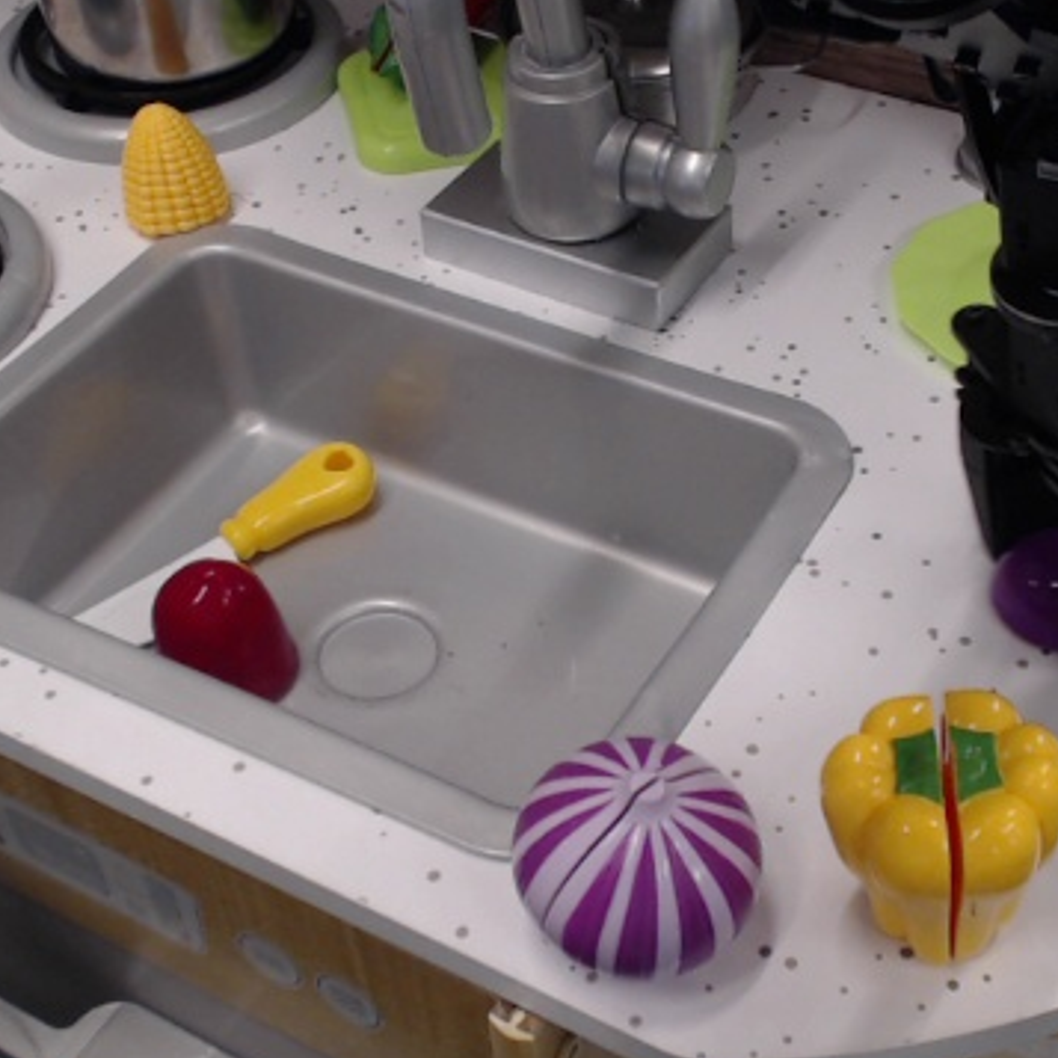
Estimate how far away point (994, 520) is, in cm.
48.3
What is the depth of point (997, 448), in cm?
46.4
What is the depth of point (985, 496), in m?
0.48
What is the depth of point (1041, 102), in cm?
38.9
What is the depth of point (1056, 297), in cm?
39.7
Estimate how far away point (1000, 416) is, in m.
0.47
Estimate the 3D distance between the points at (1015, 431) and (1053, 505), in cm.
3.6
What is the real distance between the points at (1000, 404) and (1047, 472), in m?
0.02
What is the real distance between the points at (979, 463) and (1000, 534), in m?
0.03
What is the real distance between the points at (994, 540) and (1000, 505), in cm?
1.3
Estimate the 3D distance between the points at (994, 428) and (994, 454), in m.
0.008
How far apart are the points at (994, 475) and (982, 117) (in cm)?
11.6
